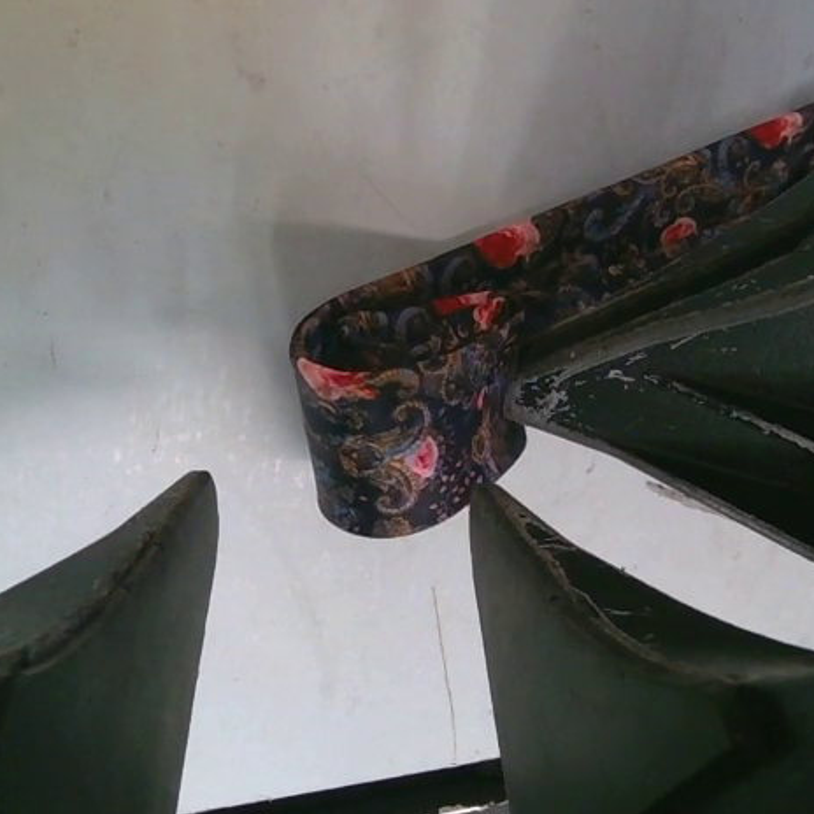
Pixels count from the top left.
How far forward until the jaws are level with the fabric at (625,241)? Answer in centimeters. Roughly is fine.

about 8 centimeters

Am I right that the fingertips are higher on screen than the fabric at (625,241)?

no

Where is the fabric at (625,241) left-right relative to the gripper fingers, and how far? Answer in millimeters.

right: 78 millimeters

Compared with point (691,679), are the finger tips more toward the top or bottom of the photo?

top

